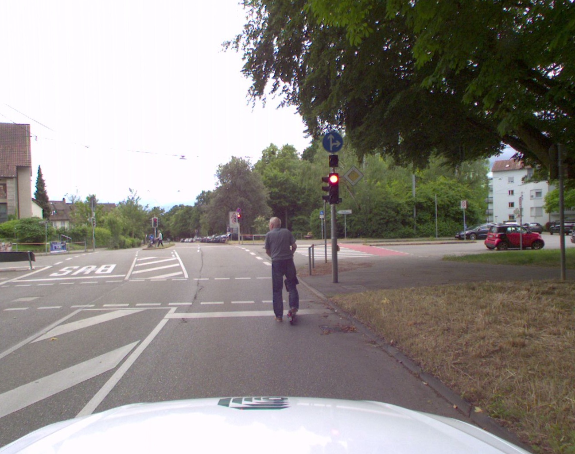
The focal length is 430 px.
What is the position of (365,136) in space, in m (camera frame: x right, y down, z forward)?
(2.48, -2.94, 14.60)

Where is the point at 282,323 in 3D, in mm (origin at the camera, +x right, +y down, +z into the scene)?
(-128, 1644, 7412)

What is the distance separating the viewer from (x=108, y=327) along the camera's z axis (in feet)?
22.6

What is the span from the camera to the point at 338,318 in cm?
781

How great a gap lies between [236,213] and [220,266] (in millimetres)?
35321

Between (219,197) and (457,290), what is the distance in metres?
45.3

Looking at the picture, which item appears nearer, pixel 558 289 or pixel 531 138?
pixel 558 289

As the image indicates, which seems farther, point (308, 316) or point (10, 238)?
point (10, 238)

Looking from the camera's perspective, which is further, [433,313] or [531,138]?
[531,138]

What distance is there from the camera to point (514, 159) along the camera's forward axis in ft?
47.1

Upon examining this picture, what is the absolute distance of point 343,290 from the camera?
34.8ft

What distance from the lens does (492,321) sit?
575 centimetres

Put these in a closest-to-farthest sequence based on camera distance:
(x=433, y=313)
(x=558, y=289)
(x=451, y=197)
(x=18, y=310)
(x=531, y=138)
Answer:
(x=433, y=313)
(x=558, y=289)
(x=18, y=310)
(x=531, y=138)
(x=451, y=197)

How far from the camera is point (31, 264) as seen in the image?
2119 centimetres

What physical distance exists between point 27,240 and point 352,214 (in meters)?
30.6

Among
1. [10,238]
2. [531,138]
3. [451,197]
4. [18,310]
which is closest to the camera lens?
[18,310]

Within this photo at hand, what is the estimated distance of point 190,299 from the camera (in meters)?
9.80

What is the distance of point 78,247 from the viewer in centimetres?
4253

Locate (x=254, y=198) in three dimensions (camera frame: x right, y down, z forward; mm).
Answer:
(-4291, -3415, 51636)

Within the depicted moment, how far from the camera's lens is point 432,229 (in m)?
44.2

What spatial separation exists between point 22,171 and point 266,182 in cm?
3139

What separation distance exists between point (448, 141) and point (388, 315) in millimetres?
11335

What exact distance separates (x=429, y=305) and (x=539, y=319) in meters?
1.55
